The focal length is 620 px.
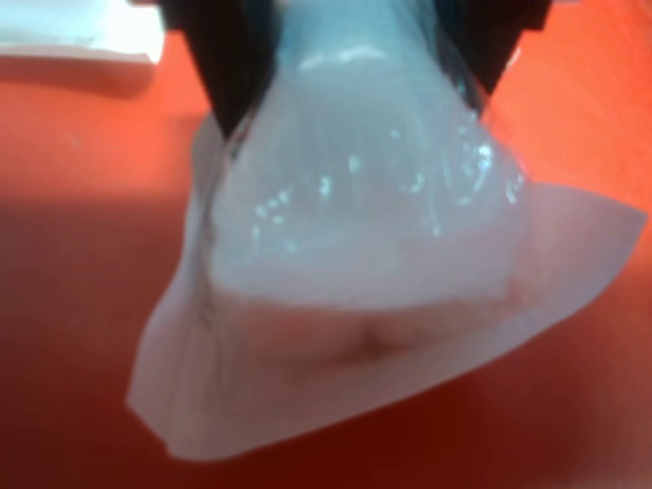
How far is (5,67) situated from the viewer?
0.403 ft

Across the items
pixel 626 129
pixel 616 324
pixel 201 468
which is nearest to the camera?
pixel 201 468

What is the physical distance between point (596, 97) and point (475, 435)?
8.6 cm

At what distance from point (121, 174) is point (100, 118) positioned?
0.015 meters

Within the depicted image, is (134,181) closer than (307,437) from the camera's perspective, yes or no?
No

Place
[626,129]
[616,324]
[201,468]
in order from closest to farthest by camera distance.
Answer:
1. [201,468]
2. [616,324]
3. [626,129]

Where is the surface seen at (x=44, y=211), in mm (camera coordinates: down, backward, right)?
(-4, -105, -47)

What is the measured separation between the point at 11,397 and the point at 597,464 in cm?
8.3

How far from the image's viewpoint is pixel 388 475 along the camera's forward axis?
8.6 centimetres

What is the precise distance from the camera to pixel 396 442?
0.089 m

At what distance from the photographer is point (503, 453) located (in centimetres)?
9.0

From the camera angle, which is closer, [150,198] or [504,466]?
[504,466]

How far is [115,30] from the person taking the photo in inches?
4.91

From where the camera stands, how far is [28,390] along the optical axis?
87mm

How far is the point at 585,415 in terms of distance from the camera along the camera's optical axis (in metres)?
0.094

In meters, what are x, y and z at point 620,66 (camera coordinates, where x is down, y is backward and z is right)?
(-0.040, -0.147, 0.069)

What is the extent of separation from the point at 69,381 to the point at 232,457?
0.027m

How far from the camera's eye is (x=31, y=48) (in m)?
0.122

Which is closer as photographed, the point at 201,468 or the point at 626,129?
the point at 201,468

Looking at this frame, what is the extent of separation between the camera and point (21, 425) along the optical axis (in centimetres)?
8.5

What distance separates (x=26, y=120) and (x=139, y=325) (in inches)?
1.94

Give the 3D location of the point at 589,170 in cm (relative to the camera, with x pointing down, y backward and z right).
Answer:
(-1.3, -12.5, 5.3)
